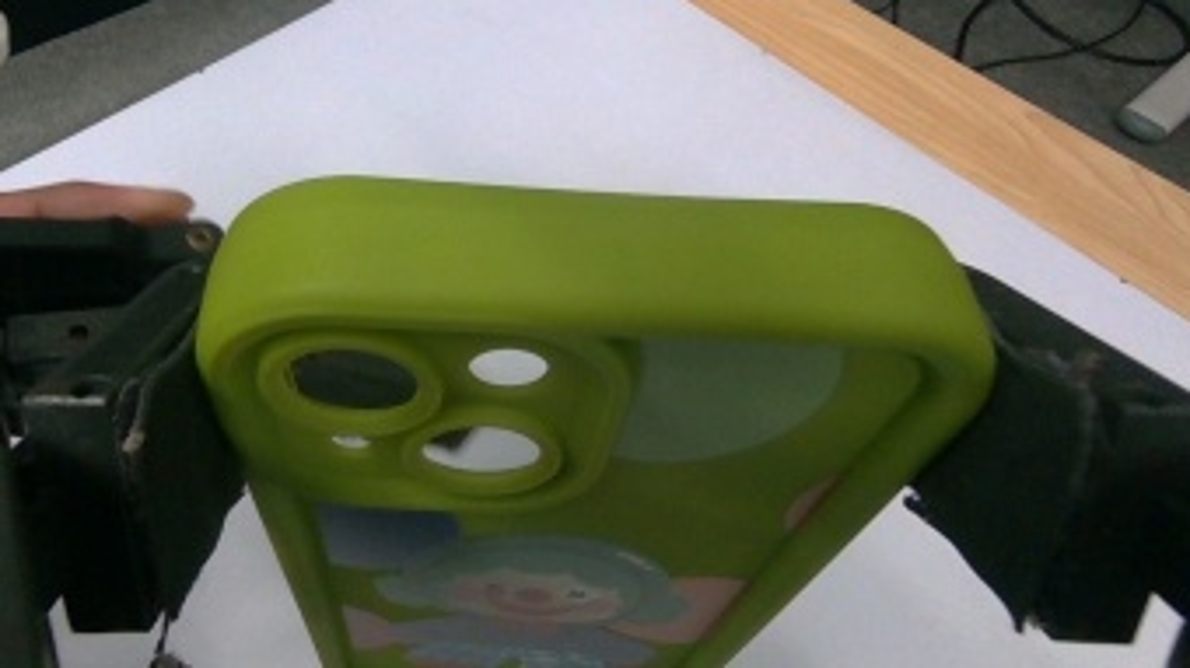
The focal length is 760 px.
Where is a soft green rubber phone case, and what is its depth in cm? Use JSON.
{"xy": [582, 400], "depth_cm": 7.5}
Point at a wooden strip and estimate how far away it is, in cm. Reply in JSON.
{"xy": [1107, 204], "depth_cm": 38.3}
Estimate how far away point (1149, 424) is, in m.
0.060
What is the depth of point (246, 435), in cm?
7.9
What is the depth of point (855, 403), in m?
0.075
